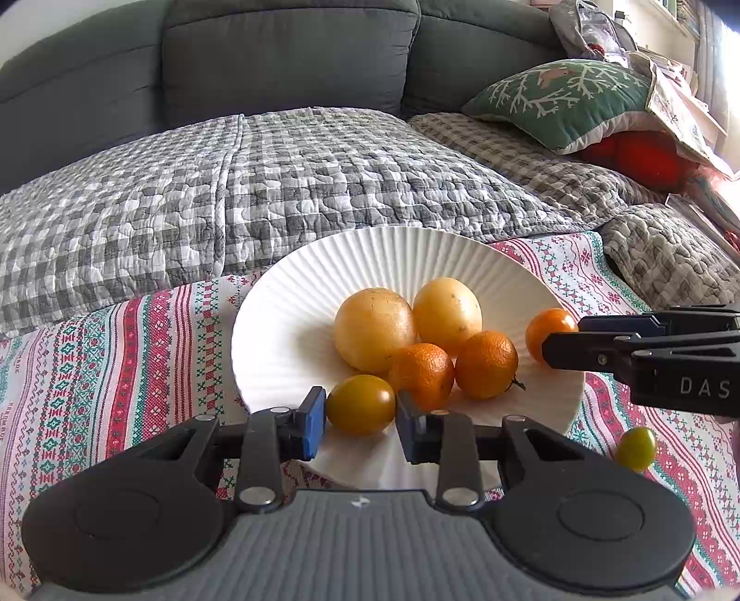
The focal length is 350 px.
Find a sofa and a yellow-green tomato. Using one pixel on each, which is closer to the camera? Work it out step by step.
Sofa: at (287, 56), depth ≈ 56.5 cm
Yellow-green tomato: at (361, 406), depth ≈ 14.1 cm
Compare the depths: 14.1 < 56.5
Closer to the camera: yellow-green tomato
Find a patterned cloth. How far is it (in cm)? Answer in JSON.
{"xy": [116, 352], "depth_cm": 21.8}
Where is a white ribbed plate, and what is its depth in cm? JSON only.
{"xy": [287, 296], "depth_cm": 22.7}
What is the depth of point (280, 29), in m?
0.53
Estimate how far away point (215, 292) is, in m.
0.26
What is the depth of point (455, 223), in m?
0.32
